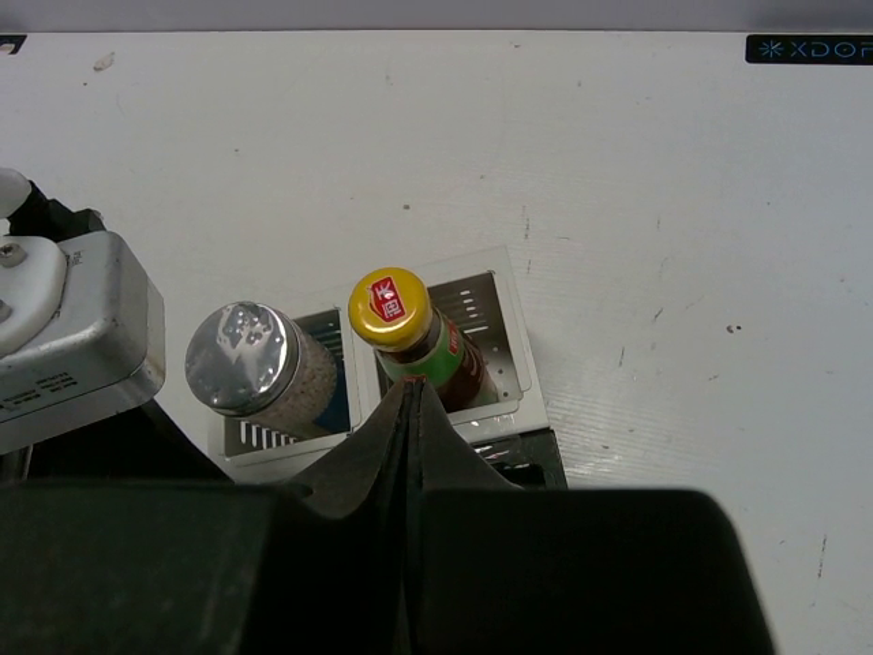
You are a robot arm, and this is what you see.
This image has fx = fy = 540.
Prompt: Tell me how wide the silver-lidded shaker is.
Response: The silver-lidded shaker: about 5.6 cm.

Prompt: Order the dark yellow-capped sauce bottle and the silver-lidded shaker by distance to the camera: which is closest?
Response: The dark yellow-capped sauce bottle, I think.

Prompt: Can u tell how long the silver-lidded shaker is
Response: About 7.9 cm.

Prompt: Estimate the real-world distance between the silver-lidded shaker at pixel [253, 358] and the dark yellow-capped sauce bottle at pixel [393, 310].
Response: It's about 9.1 cm.

